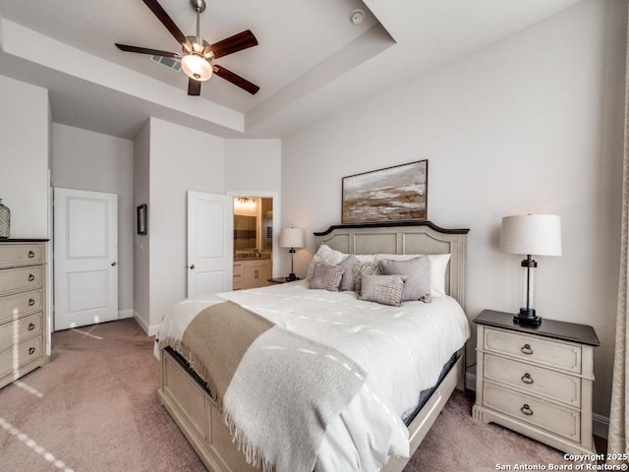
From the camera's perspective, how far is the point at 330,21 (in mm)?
2422

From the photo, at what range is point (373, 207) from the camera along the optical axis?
3.20 meters

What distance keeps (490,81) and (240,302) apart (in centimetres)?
280

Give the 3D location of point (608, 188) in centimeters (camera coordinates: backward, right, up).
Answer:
(-186, 199, 32)

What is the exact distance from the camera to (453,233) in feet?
8.23

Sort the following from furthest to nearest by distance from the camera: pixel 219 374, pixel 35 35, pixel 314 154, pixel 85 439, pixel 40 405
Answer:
pixel 314 154
pixel 35 35
pixel 40 405
pixel 85 439
pixel 219 374

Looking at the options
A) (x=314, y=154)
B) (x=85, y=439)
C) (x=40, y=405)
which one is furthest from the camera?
(x=314, y=154)

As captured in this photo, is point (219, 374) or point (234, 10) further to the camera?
point (234, 10)

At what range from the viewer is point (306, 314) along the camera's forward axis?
5.85ft

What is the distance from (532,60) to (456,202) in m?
1.22

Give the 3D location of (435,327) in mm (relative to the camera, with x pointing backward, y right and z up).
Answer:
(-1773, 785, -594)

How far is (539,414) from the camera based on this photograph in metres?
1.76

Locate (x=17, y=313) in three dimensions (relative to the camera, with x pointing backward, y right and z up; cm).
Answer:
(-249, -270, -70)

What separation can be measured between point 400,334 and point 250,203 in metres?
5.41

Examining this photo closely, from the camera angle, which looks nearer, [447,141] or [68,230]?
[447,141]

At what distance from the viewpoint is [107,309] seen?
168 inches

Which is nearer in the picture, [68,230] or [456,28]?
[456,28]

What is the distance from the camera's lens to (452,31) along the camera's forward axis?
225 centimetres

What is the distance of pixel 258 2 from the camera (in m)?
2.23

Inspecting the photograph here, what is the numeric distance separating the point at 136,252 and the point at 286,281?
255 centimetres

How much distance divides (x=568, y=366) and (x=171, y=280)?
167 inches

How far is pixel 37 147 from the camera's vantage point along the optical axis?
113 inches

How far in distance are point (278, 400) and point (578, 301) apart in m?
2.24
